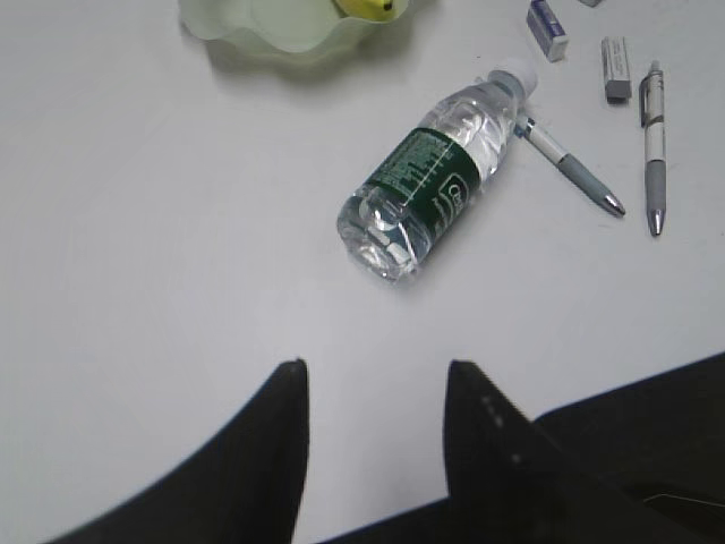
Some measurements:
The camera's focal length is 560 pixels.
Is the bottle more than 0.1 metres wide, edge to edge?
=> No.
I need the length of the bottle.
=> Approx. 0.177 metres.
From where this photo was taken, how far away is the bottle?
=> Approx. 0.321 metres.
